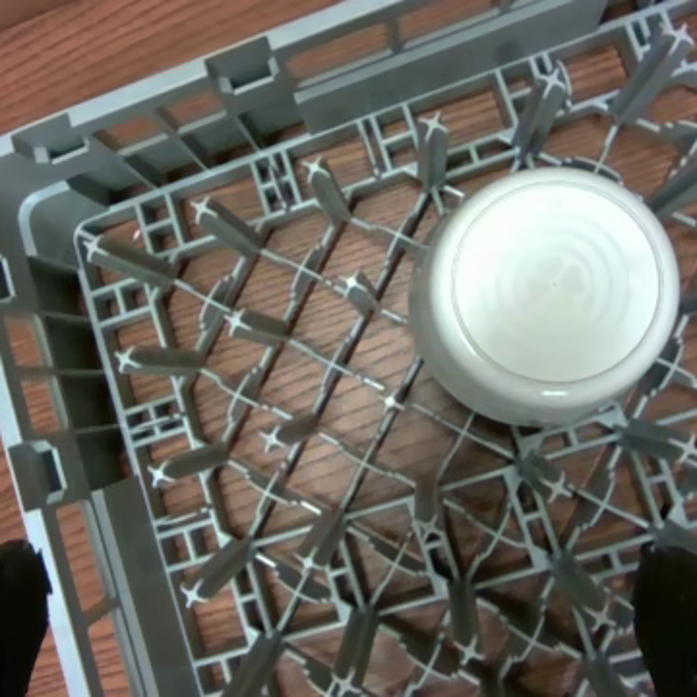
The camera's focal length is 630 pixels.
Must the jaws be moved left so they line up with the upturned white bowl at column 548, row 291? no
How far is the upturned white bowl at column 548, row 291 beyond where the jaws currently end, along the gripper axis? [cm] 16.7 centimetres
